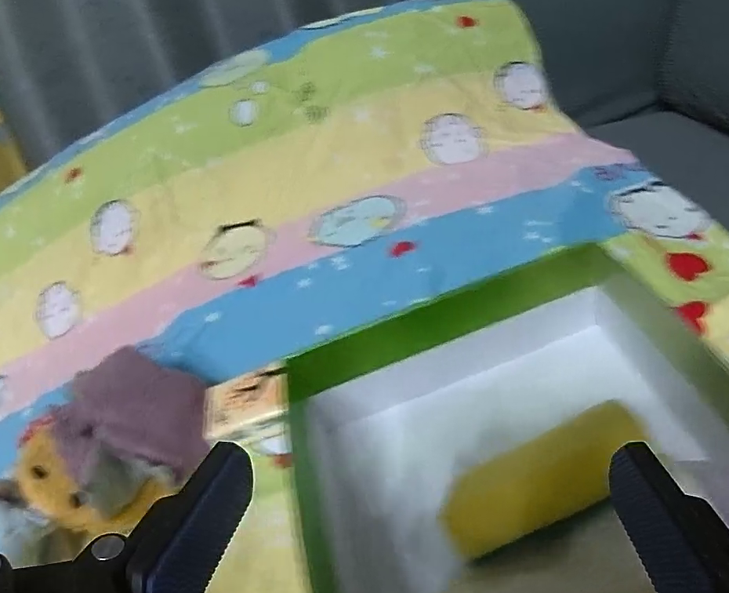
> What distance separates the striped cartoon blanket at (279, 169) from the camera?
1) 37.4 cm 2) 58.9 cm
2
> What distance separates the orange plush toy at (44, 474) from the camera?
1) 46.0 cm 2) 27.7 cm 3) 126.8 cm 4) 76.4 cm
2
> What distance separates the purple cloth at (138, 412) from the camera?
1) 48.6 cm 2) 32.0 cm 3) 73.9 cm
2
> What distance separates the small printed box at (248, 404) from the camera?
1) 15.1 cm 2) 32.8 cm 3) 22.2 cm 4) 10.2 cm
2
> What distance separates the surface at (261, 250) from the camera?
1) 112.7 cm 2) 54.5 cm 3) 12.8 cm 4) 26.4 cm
2
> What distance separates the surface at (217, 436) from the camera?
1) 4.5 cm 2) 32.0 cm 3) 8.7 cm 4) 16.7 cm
2
